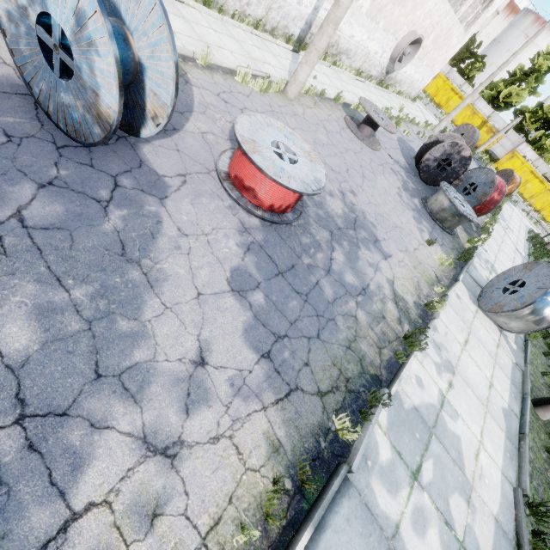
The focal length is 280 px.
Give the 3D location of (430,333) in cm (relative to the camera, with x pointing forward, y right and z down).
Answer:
(639, 360, 135)

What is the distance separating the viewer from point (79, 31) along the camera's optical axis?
291cm

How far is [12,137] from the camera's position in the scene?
3492 millimetres

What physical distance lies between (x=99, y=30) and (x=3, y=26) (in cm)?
184

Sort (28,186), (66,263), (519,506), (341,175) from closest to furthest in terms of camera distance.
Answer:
1. (66,263)
2. (28,186)
3. (519,506)
4. (341,175)

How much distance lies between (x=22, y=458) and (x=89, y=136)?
12.0 feet

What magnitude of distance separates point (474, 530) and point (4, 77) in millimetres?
9526

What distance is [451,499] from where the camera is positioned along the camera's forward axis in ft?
13.8

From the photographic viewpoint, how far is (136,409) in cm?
272

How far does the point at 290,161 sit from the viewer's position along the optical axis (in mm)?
5609

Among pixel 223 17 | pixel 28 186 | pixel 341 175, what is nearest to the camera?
pixel 28 186

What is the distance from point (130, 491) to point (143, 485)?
4.1 inches

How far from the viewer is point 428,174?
41.7ft

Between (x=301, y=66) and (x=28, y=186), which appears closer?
(x=28, y=186)

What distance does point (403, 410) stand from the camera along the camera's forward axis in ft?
15.3

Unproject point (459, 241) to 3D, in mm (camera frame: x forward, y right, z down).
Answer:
(11266, 7551, -1391)

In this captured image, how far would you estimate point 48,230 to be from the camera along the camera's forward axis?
3.15 meters

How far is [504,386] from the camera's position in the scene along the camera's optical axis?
695 centimetres

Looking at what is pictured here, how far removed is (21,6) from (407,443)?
301 inches

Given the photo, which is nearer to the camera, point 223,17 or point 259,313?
point 259,313

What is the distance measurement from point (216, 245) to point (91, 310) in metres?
1.95

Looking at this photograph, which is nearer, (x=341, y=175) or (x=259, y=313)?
(x=259, y=313)

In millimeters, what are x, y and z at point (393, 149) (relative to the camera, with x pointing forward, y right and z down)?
(13164, 5656, -5986)
